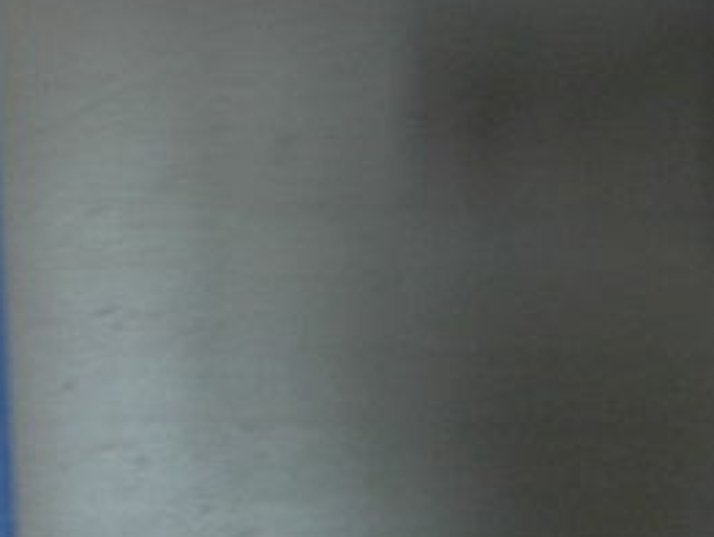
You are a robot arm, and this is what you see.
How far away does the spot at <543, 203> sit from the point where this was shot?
Approximately 34.4 centimetres.
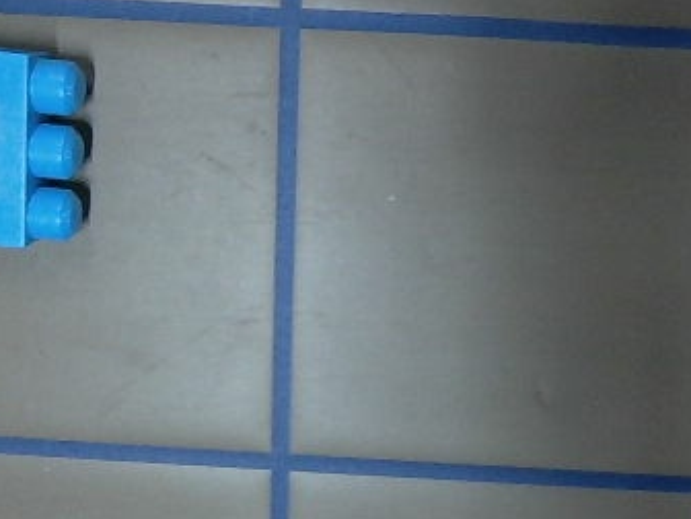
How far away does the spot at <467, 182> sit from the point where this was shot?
Approximately 48.8 centimetres.
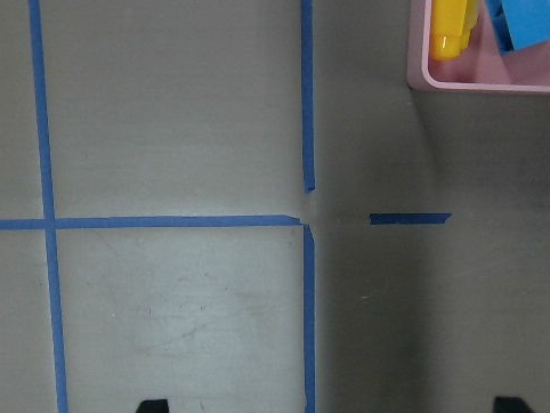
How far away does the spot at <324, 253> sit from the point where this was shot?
Approximately 49.1 centimetres.
